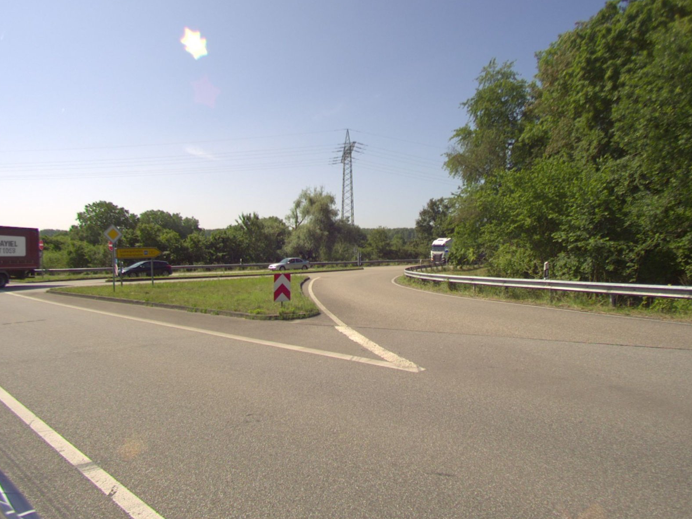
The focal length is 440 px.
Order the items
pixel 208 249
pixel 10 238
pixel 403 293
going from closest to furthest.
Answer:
pixel 403 293, pixel 10 238, pixel 208 249

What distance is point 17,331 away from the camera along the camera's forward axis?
967 cm

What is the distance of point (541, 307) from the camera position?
526 inches

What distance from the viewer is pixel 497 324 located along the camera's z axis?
996 centimetres

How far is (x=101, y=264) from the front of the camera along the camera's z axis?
53.4 meters

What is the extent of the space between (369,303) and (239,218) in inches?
1941

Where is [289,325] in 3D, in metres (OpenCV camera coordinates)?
(-1.32, 1.49, 10.14)

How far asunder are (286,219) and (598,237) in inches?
2075

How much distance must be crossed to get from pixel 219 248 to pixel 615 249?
159 feet

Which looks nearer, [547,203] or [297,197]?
[547,203]

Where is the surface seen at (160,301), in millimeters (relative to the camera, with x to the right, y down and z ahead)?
(-6355, 1413, 14873)

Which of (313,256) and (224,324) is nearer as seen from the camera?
(224,324)

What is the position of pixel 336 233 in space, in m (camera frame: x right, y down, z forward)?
(-1.45, -3.81, 66.08)

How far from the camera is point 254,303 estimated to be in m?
13.4

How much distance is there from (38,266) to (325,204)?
40722 mm

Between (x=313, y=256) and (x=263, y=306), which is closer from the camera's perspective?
(x=263, y=306)

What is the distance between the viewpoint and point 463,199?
39133 millimetres

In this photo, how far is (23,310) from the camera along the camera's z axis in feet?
47.0

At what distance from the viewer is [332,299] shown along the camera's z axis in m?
16.9

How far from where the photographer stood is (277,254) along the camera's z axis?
62.1 metres

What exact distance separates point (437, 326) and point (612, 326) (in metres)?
3.67

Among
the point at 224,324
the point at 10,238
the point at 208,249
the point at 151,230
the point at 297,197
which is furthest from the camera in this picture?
the point at 297,197

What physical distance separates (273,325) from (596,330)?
737 cm
